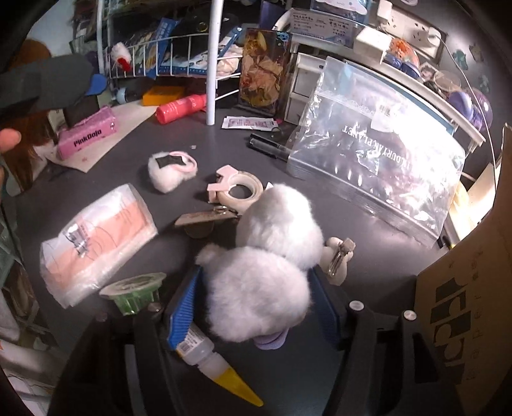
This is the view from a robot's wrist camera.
How wide is the white plush toy at (278, 224), for grasping purposes? (in metres) -> Roughly 0.048 m.
Which of these is closer to the viewer: the tape roll at (248, 179) or the white plush toy at (278, 224)? -> The white plush toy is closer.
Let me know the depth of the glue bottle at (196, 350). (in metres) -> 0.088 m from the camera.
